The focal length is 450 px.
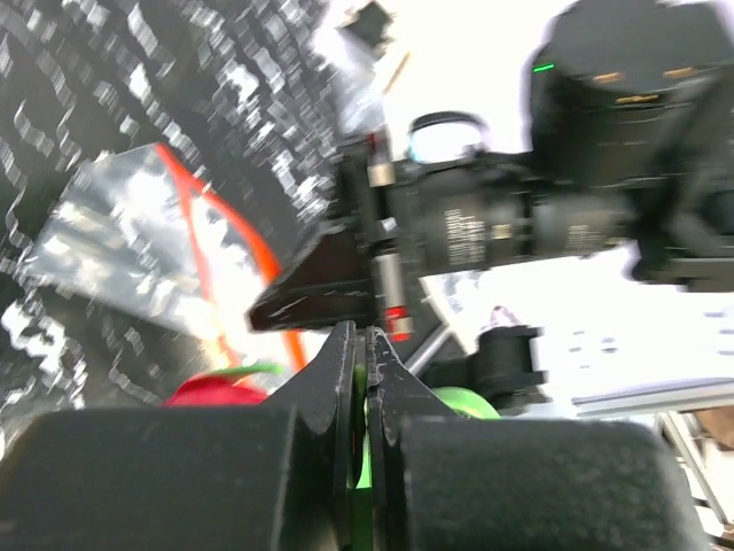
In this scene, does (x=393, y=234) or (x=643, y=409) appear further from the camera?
(x=643, y=409)

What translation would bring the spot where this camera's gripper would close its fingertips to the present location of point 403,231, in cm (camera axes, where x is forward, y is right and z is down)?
(5.2, 1.7, -4.1)

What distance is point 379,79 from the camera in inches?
7.60

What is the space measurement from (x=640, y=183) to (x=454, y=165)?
0.278 ft

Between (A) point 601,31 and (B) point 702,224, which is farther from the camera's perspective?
(B) point 702,224

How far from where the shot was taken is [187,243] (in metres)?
0.40

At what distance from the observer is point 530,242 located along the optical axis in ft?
0.71

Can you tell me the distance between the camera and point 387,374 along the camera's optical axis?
3.80 inches

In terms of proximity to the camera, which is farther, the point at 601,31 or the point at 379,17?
the point at 379,17

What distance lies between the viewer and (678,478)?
0.104 ft

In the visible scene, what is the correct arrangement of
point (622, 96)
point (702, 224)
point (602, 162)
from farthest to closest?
1. point (702, 224)
2. point (602, 162)
3. point (622, 96)

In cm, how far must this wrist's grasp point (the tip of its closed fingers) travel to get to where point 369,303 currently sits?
9.0

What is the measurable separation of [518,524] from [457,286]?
2.082ft

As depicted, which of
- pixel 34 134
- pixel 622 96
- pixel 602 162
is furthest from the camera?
pixel 34 134

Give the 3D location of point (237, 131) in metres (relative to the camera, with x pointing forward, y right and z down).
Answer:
(0.483, -0.142, -0.161)

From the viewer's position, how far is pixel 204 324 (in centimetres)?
38.6

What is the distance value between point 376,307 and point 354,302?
2.1 centimetres

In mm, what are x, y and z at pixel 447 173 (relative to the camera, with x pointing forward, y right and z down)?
(215, 38, -51)

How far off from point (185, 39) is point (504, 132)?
45.5cm

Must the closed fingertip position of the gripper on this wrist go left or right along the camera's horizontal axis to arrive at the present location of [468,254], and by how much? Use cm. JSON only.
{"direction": "right", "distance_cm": 5.0}

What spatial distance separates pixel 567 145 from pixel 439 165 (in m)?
0.06

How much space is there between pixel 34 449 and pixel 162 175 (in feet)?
1.38

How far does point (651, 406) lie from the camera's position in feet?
2.24

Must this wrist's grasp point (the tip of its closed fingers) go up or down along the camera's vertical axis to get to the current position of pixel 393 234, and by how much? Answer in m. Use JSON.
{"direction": "up", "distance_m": 0.040}

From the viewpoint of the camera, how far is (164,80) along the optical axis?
0.44 meters

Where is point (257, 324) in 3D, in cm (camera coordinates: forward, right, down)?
(25.5, -6.3, 2.5)

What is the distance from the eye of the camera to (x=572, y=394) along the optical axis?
757 mm
